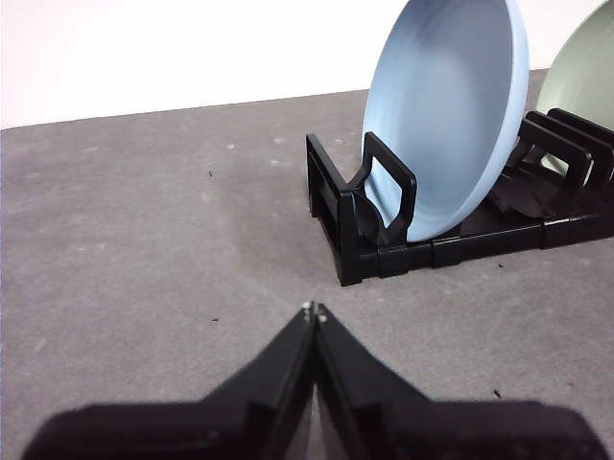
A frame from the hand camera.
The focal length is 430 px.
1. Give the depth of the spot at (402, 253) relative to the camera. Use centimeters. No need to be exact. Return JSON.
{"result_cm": 33}
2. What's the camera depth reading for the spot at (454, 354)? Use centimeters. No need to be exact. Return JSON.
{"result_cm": 27}
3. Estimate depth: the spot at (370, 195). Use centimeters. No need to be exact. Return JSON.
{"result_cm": 41}
